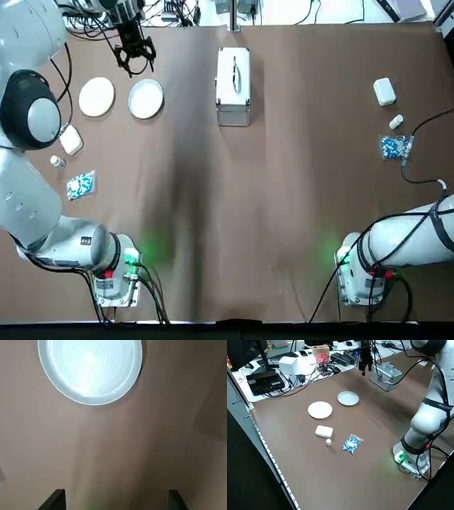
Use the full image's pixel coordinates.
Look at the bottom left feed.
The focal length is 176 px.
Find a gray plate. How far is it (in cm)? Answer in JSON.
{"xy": [90, 361], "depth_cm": 32.7}
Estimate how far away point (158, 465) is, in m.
0.447
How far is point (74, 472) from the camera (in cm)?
46.8
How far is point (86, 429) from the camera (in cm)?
40.3
